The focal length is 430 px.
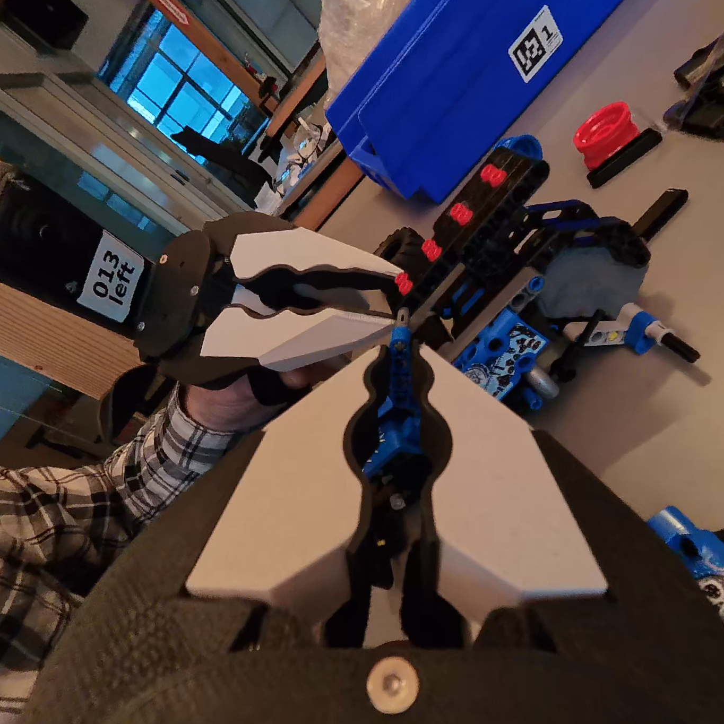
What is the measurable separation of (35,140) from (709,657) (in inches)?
196.19

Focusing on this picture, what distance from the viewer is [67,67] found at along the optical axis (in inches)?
189.69

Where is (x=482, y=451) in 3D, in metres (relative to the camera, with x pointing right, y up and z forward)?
(0.026, -0.019, 0.085)

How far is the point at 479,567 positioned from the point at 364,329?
0.12 m

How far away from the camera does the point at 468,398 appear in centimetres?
10.3

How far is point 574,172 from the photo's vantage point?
0.27 metres

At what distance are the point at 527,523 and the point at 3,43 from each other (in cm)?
585.9

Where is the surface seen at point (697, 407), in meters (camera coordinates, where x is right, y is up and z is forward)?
(0.119, -0.017, 0.139)

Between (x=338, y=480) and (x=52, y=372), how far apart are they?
2.387 ft

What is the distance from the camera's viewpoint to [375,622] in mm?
193

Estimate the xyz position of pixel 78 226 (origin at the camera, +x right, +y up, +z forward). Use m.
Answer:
(-0.129, 0.060, 0.216)

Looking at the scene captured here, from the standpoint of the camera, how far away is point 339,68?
2.556ft

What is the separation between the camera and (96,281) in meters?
0.23

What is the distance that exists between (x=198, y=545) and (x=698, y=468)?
15.0cm

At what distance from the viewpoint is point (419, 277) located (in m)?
0.16

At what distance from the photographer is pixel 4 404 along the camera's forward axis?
266.7 cm

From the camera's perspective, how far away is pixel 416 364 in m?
0.12
